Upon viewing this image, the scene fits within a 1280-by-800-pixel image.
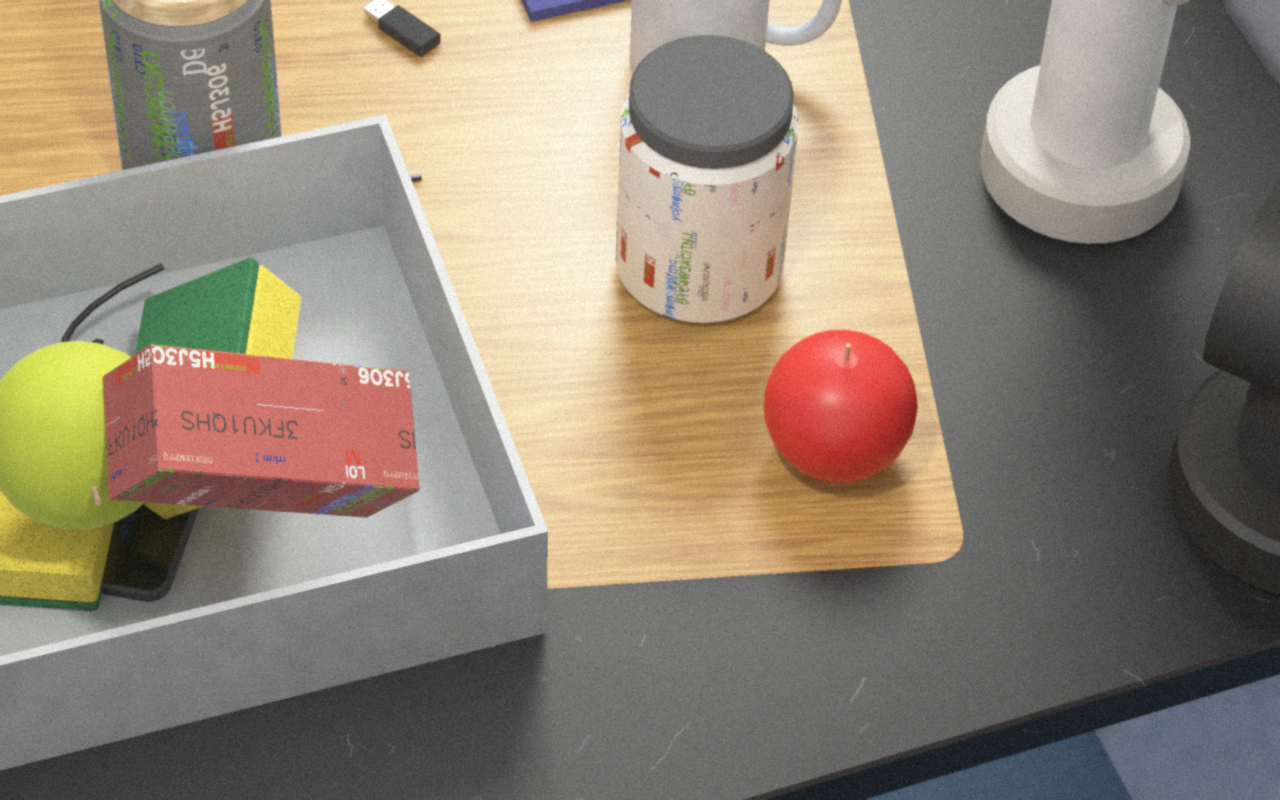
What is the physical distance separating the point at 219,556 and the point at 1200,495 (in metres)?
0.45

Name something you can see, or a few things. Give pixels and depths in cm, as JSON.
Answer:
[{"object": "jar", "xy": [705, 178], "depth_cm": 143.4}]

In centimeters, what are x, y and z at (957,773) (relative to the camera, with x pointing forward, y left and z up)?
(211.7, -21.5, -25.3)

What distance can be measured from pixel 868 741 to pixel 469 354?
247mm

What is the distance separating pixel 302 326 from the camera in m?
1.50

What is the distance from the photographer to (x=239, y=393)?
1.30 m

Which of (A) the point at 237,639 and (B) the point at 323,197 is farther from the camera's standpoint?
(B) the point at 323,197

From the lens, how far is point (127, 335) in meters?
1.50

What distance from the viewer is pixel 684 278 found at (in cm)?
148.6

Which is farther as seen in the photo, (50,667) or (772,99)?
(772,99)

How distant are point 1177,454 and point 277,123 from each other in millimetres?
461

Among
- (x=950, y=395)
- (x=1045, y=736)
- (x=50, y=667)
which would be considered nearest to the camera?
(x=50, y=667)

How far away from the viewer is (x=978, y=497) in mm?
1454

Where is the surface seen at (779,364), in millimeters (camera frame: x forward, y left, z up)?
(1436, -64, 16)

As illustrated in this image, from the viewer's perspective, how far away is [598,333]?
4.954 ft

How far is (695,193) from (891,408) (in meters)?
0.14

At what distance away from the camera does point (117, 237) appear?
1492 mm

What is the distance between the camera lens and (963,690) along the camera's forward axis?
1385 mm
